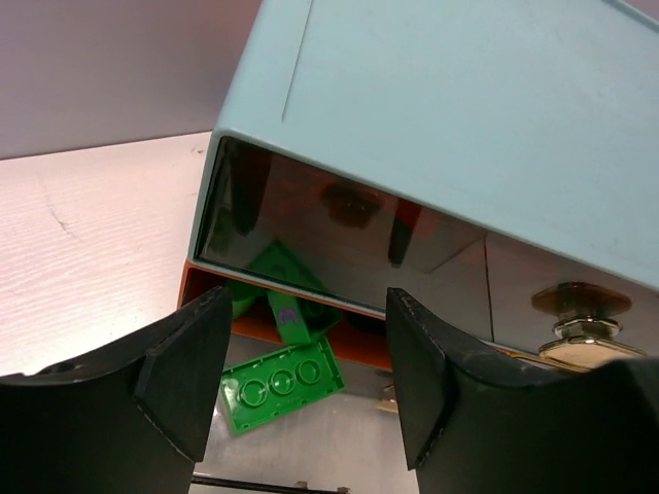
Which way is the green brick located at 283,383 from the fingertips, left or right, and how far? 0.014 m to the left
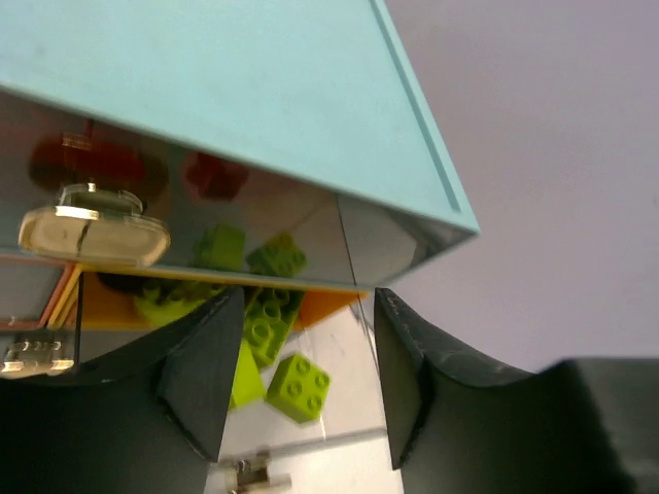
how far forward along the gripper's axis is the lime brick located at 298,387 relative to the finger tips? 0.009 m
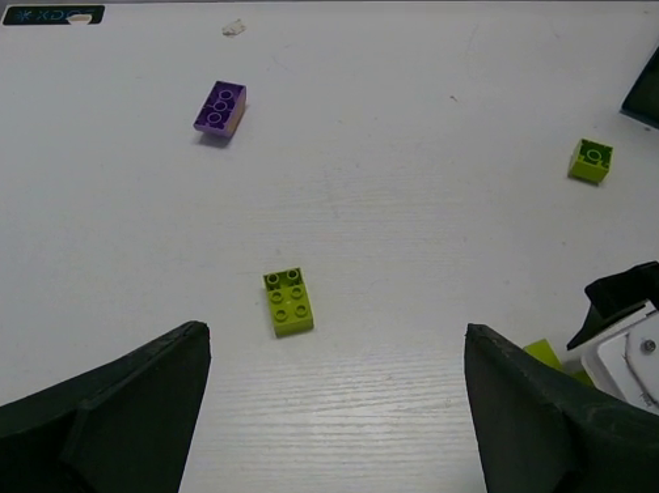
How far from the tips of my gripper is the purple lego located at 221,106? 0.426 m
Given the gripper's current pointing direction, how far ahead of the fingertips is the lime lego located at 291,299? 0.163 m
